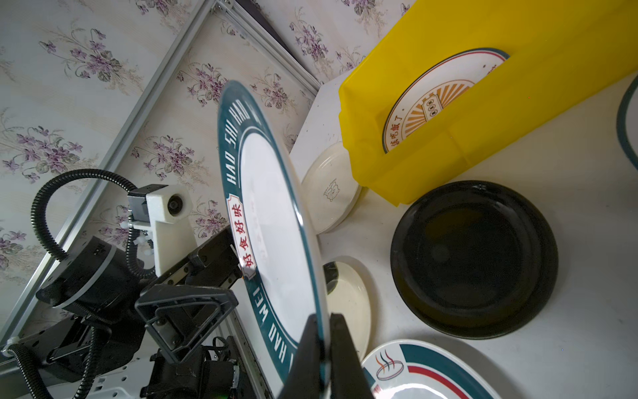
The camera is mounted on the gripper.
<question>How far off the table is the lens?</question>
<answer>approx. 10.3 in</answer>
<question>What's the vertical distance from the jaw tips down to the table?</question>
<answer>approx. 7.5 in</answer>
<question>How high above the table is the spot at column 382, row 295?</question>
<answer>approx. 0.0 in</answer>
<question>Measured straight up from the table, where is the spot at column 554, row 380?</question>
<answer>approx. 0.0 in</answer>
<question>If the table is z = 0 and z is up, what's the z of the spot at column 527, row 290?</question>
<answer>approx. 0.7 in</answer>
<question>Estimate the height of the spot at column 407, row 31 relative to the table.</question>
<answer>approx. 3.1 in</answer>
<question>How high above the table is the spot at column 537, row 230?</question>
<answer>approx. 0.7 in</answer>
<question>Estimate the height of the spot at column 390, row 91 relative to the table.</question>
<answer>approx. 1.0 in</answer>
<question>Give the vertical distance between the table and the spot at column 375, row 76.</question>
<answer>approx. 2.6 in</answer>
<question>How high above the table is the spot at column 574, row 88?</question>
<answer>approx. 0.8 in</answer>
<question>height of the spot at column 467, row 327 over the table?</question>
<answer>approx. 0.7 in</answer>
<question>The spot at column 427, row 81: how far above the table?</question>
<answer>approx. 0.8 in</answer>
